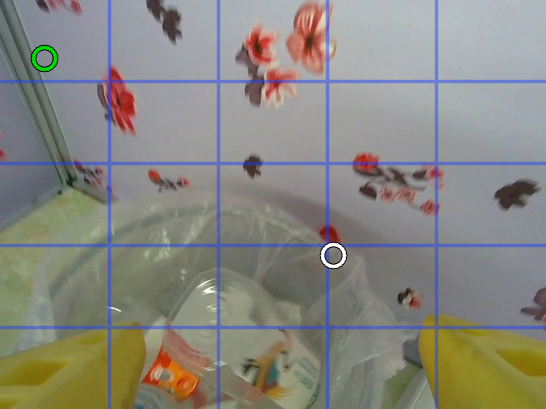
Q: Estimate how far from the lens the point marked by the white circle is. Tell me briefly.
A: Looks like 314 mm.
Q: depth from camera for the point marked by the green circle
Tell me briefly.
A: Roughly 580 mm from the viewpoint.
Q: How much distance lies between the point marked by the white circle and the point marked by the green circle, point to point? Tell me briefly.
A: Straight line: 616 mm.
